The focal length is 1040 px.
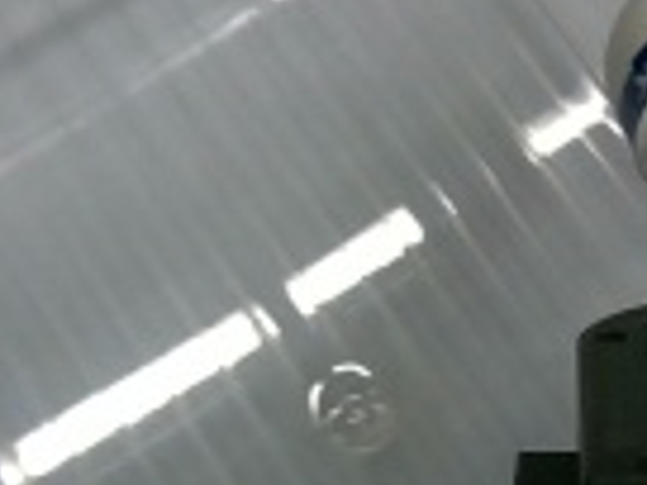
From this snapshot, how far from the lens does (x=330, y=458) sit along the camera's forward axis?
0.192 metres

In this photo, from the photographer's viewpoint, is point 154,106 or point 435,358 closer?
point 435,358

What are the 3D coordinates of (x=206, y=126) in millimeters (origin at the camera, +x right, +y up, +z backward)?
(-21, 22, -218)

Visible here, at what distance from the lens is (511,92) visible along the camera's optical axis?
0.684 feet

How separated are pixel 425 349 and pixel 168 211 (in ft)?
0.187

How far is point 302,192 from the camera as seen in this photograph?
210 millimetres

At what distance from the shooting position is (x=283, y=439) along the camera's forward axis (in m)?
0.195

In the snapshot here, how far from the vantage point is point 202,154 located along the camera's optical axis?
0.709ft

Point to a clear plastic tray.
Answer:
[88, 268]

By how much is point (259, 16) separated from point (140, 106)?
3.0cm

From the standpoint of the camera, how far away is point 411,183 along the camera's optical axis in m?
0.206

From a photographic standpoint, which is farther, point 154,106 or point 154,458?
point 154,106

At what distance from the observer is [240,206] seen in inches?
8.32

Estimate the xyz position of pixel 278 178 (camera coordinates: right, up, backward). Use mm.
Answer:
(-8, 12, -212)

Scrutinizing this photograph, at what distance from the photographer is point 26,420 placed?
0.675 ft

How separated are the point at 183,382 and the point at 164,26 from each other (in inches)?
2.89

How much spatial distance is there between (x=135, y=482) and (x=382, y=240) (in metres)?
0.064
